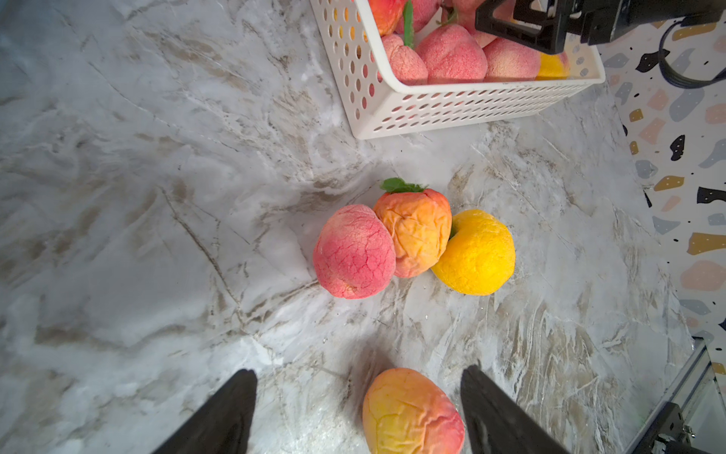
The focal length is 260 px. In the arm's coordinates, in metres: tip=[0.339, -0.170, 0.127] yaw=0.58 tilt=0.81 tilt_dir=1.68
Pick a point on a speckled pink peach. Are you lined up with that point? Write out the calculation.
Speckled pink peach: at (354, 254)
Spot straight below the gripper: (296, 340)
Offset right in the image ≈ 0.021 m
Offset up in the image ≈ 0.054 m
Image right, in the arm's axes = (cos(yaw), sin(yaw)) = (cos(0.58), sin(0.58)) = (0.836, 0.548)
Image up, in the arm's axes = (-sin(yaw), cos(yaw)) = (-0.548, 0.836)
Move = offset right × image right + offset up × image up = 0.021 × (0.836, 0.548) + 0.054 × (-0.548, 0.836) = (-0.012, 0.057) m
Goal = tip + move = (0.339, -0.170) + (-0.012, 0.057) = (0.327, -0.113) m
Distance to move = √((-0.012)² + 0.057²) = 0.058 m
Lined up (within 0.02 m)? 0.058 ≥ 0.02, so no
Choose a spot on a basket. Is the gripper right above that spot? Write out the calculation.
Basket: at (389, 108)
Spot straight below the gripper: (296, 340)
Offset right in the image ≈ 0.049 m
Offset up in the image ≈ 0.161 m
Image right, in the arm's axes = (cos(yaw), sin(yaw)) = (cos(0.58), sin(0.58)) = (0.836, 0.548)
Image up, in the arm's axes = (-sin(yaw), cos(yaw)) = (-0.548, 0.836)
Move = offset right × image right + offset up × image up = 0.049 × (0.836, 0.548) + 0.161 × (-0.548, 0.836) = (-0.047, 0.161) m
Goal = tip + move = (0.339, -0.170) + (-0.047, 0.161) = (0.292, -0.009) m
Distance to move = √((-0.047)² + 0.161²) = 0.168 m
Lined up (within 0.02 m)? 0.168 ≥ 0.02, so no
